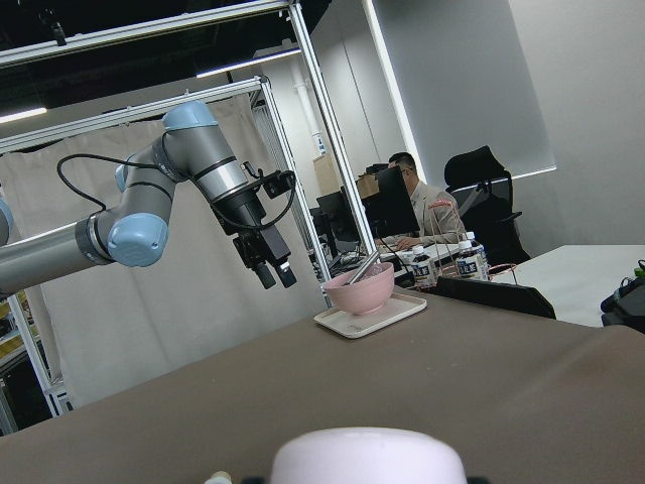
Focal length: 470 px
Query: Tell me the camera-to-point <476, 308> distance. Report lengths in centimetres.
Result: About 98.4 cm
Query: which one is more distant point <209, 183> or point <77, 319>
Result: Point <77, 319>
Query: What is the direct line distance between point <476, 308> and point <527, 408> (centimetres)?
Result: About 42.9 cm
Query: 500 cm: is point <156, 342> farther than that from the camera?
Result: Nope
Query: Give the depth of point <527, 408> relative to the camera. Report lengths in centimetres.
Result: About 56.6 cm
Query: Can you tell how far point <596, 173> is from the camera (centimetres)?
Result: About 282.1 cm
